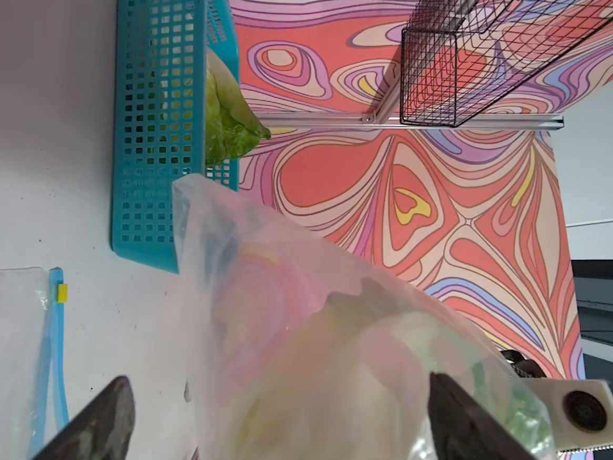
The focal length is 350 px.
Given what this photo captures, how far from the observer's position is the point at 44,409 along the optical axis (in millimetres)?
266

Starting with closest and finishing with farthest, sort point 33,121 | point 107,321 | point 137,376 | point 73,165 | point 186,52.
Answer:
point 33,121 → point 73,165 → point 186,52 → point 107,321 → point 137,376

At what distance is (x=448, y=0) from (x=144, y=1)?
41.3 cm

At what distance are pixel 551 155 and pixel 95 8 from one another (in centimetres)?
108.9

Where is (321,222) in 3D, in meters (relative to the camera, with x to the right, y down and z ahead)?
(0.035, -0.021, 0.931)

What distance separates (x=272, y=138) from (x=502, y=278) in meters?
0.67

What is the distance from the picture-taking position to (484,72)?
75.9cm

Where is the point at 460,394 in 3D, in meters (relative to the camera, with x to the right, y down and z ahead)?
(0.036, 0.036, 0.091)

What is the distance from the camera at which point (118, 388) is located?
86 millimetres

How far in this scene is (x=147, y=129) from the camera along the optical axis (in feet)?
1.13

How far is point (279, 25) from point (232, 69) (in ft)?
0.37

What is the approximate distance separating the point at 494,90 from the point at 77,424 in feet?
3.18

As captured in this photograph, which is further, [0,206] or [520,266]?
[520,266]

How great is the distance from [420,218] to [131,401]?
36.09 inches

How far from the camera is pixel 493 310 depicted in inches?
36.49

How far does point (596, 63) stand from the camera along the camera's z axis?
756 mm

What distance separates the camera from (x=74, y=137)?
0.948ft

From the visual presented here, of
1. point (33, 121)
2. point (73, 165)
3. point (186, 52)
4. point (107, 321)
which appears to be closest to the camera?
point (33, 121)

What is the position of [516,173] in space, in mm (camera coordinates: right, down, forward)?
(552, -144, 972)

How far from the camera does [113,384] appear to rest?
8.7 centimetres

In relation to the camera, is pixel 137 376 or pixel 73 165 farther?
pixel 137 376

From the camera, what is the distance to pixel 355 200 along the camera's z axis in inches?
37.06

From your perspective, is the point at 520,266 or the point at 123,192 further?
the point at 520,266
